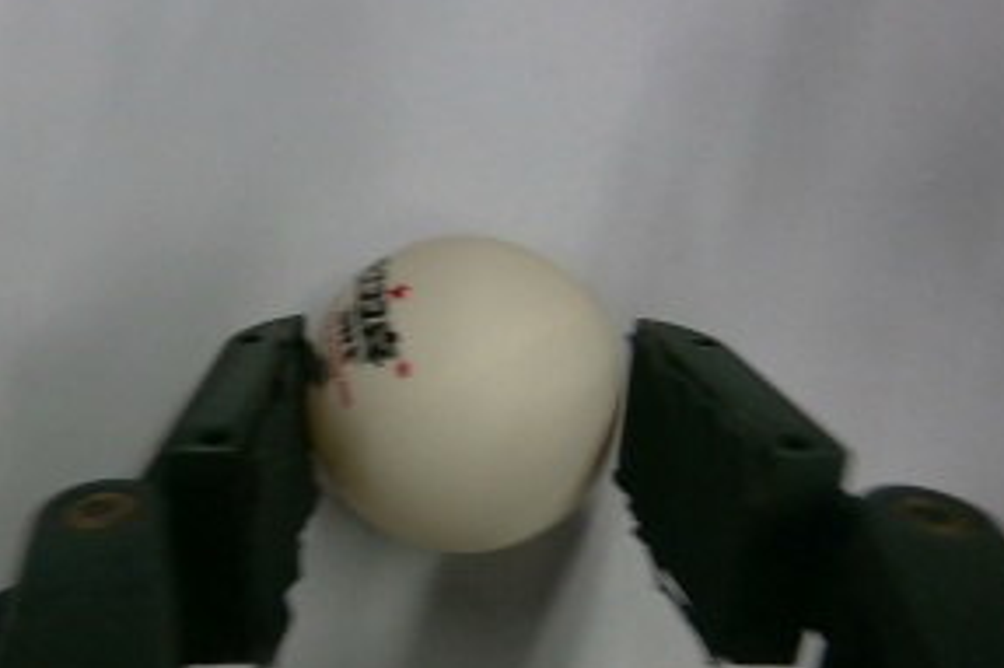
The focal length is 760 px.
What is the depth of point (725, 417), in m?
0.075
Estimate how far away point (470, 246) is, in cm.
9.3
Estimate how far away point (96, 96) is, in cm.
12.7
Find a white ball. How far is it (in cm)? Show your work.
Location: (467, 344)
Edge pixels: (438, 546), (489, 239)
Span in pixels = √((489 − 438)² + (546 − 239)²) = 311 px
Physical span ≈ 3.7 cm
Depth = focal length × physical span / span in pixels = 760 × 3.7 / 311 = 9.0 cm
